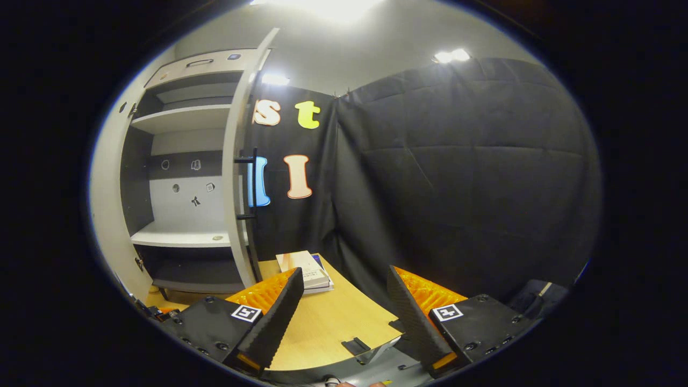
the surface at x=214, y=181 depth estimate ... 64.8 cm
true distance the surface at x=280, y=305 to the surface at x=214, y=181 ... 83.5 cm
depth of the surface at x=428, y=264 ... 68.2 cm
